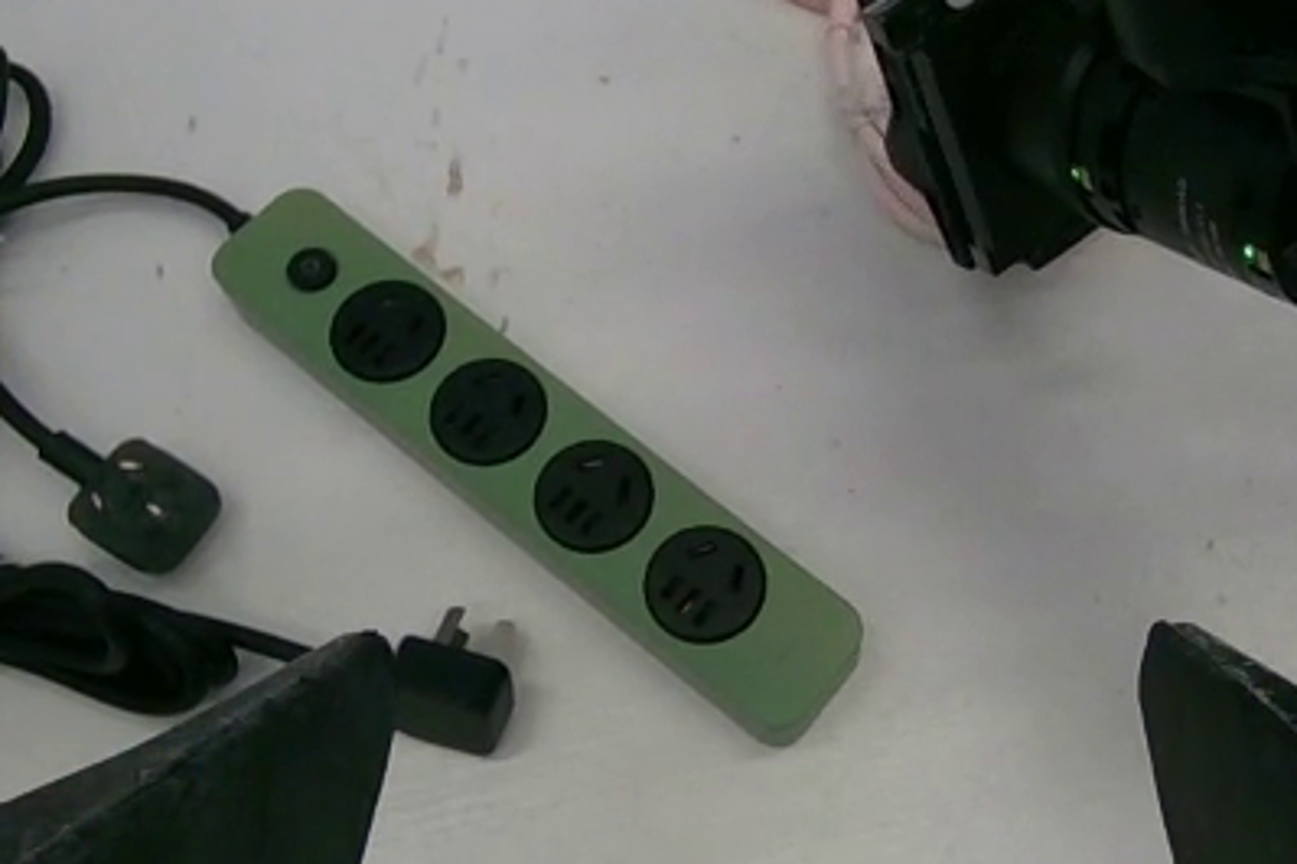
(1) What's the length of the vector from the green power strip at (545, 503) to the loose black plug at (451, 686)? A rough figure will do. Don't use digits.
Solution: Six centimetres
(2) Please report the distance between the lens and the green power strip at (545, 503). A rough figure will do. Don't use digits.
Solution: Thirty-nine centimetres
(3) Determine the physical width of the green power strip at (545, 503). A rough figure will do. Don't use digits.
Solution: Five centimetres
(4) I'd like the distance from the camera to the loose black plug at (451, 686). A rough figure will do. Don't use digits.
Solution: Thirty-six centimetres
